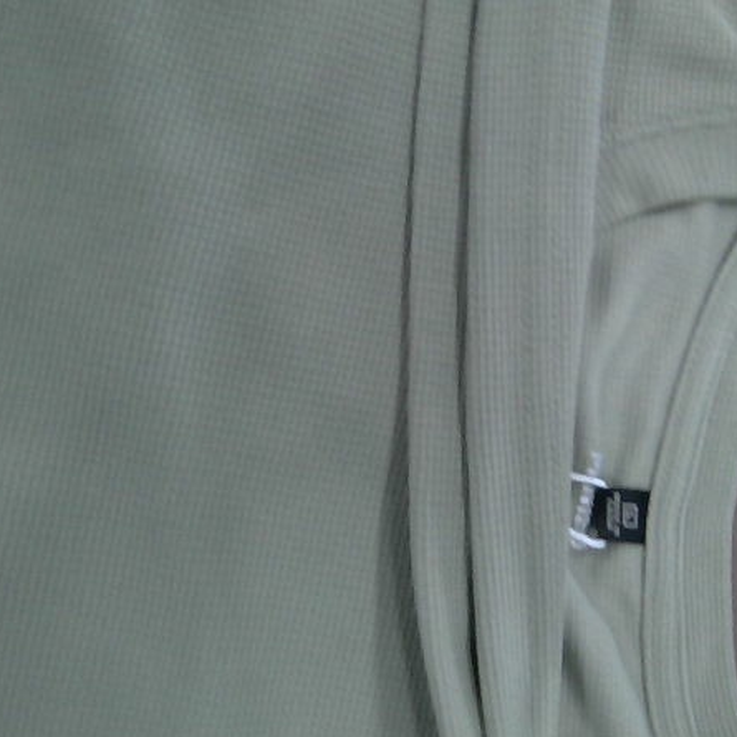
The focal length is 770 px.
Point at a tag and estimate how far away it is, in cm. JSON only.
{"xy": [620, 509], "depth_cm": 20.0}
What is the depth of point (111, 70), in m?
0.178
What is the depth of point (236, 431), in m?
0.184
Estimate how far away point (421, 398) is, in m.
0.191
